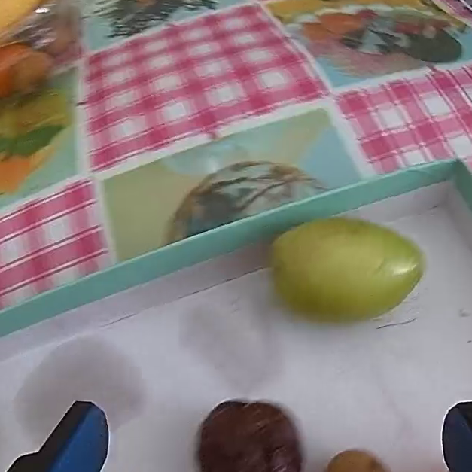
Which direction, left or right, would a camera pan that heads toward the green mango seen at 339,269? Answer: right
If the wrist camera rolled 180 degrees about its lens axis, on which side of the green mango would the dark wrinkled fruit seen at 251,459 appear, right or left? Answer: right
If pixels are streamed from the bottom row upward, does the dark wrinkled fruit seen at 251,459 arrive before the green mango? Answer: yes
